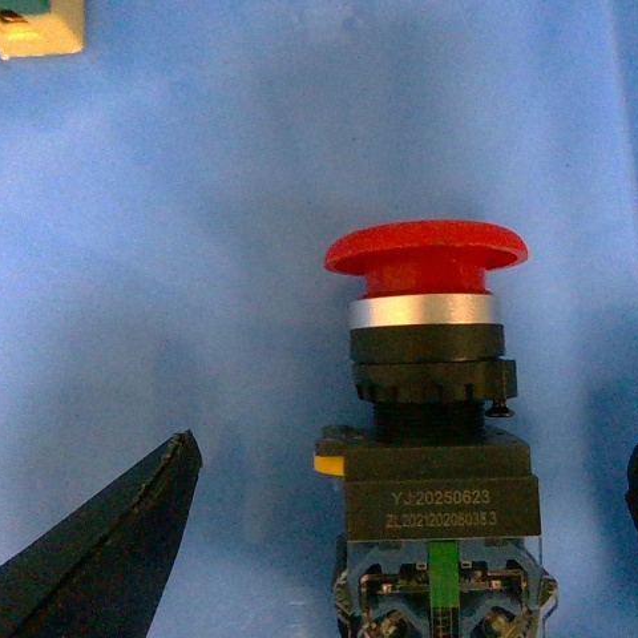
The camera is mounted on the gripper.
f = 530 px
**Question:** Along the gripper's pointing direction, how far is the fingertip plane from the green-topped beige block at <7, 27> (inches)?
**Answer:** approx. 2 inches

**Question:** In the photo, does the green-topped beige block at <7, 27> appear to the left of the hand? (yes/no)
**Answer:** yes

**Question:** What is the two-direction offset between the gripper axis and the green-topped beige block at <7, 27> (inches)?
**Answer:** left 3 inches, up 3 inches

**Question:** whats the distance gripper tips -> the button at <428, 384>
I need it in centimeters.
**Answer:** approx. 2 centimeters

